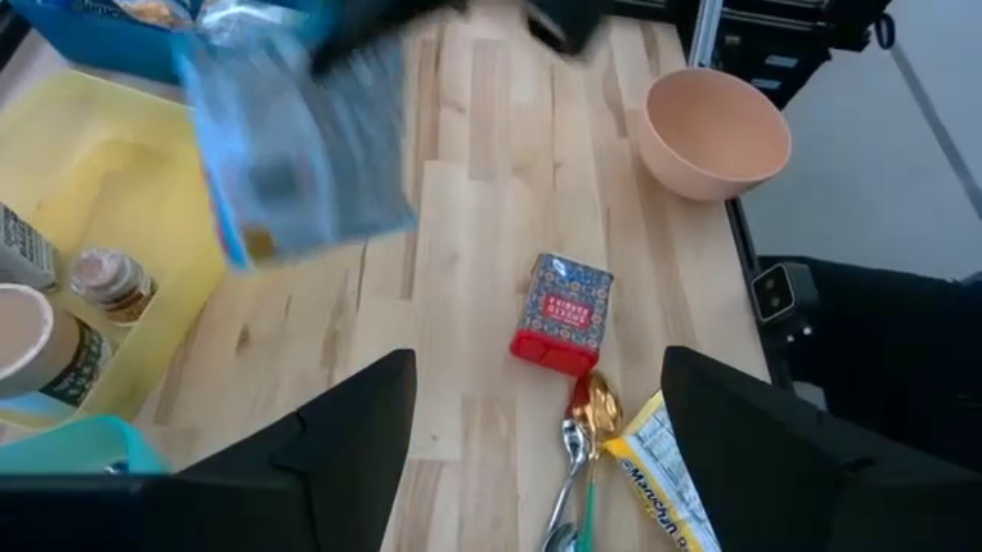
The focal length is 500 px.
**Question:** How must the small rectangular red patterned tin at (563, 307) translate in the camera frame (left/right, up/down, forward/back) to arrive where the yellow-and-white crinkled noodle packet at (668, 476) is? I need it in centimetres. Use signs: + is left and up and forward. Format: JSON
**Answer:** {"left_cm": -6.8, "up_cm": -11.7, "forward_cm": -4.3}

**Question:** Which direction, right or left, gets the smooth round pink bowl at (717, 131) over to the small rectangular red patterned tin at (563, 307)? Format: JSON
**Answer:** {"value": "left"}

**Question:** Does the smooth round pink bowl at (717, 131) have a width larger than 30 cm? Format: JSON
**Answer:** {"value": false}

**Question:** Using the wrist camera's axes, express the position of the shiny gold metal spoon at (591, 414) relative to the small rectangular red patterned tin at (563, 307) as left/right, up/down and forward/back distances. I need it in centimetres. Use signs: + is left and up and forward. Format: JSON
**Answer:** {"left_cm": -2.1, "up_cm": -8.3, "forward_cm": -0.6}

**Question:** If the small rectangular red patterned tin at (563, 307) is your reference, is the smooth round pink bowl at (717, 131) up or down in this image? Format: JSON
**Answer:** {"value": "up"}

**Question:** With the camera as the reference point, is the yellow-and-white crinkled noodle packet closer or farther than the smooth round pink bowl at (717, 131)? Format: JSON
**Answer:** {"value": "closer"}

